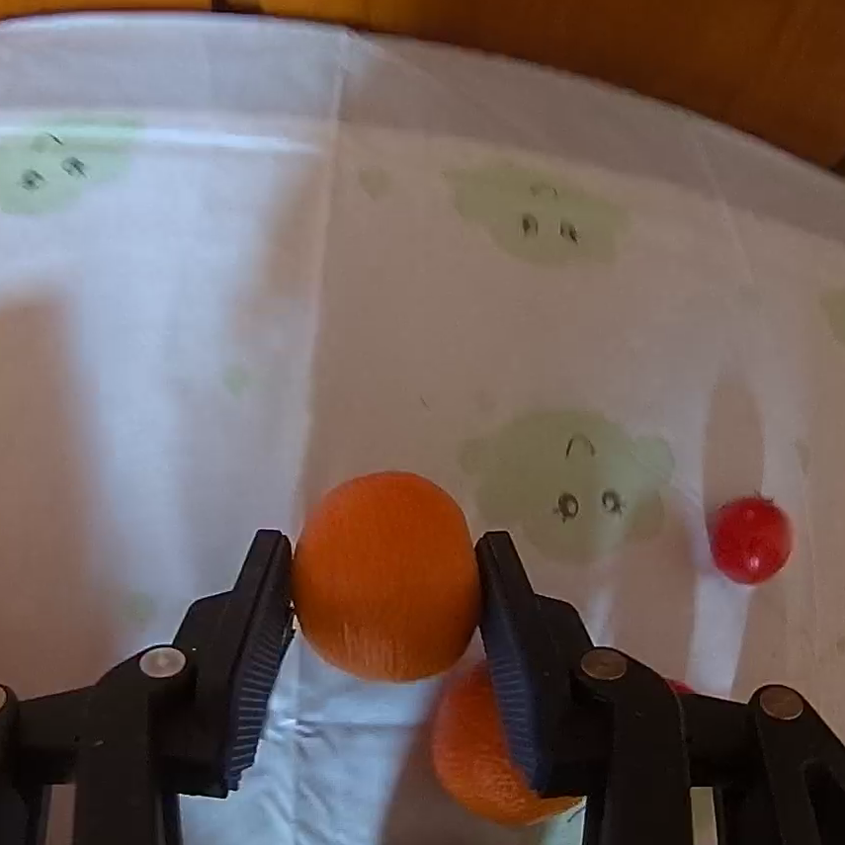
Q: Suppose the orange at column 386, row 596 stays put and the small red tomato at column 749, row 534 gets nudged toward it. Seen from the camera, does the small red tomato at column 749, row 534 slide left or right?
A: Left
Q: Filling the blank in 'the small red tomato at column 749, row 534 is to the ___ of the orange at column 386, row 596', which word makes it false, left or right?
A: Left
